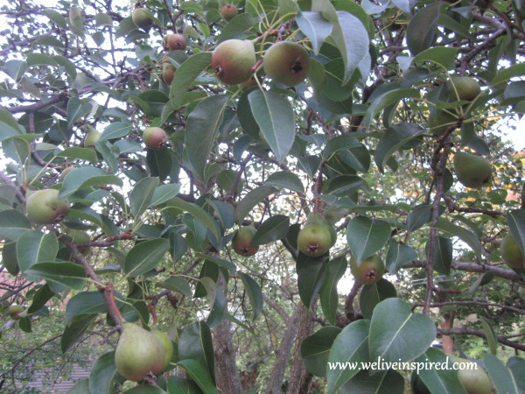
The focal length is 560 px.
Question: Need depth of the cluster of pear near (273, 62) from the camera. Measure in mm. No need to be exact. Just the number.
Answer: 655

Question: Which is farther from the spot the photo was taken from, the green leaf near (204, 130) or the unripe pear near (138, 353)?
Answer: green leaf

Question: What's the depth of the surface at (40, 216) in this frame (mm)? No need to be exact. Just the number.
Answer: 753

Question: Give me the range from the camera to the surface at (38, 198). Measure in mm. No need to be exact. Just the number.
Answer: 758

Question: Do you think the surface at (10, 221) or the surface at (235, 214) is closer to the camera?
Answer: surface at (10, 221)

